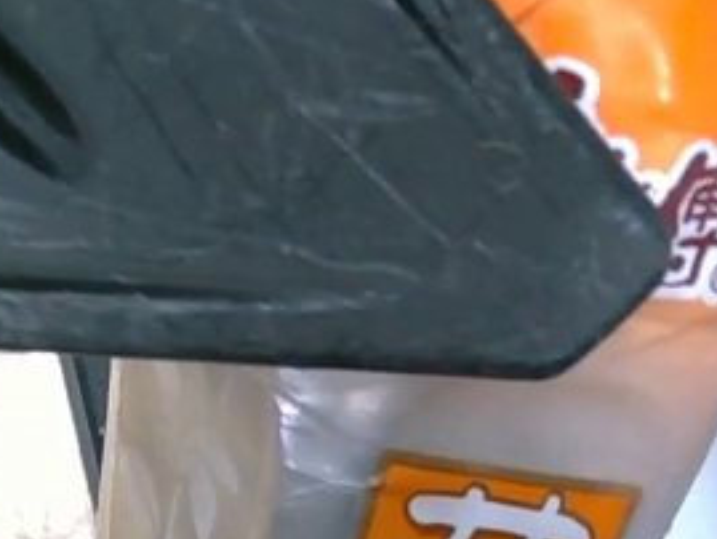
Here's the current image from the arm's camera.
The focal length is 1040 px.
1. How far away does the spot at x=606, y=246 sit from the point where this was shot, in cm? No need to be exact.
7 cm.
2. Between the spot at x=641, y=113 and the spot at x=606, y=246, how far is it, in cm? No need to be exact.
1 cm.
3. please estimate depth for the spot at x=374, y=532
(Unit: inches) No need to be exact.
3 in.
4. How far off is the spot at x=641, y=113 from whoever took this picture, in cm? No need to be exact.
8 cm.
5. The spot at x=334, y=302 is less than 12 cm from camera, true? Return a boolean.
True
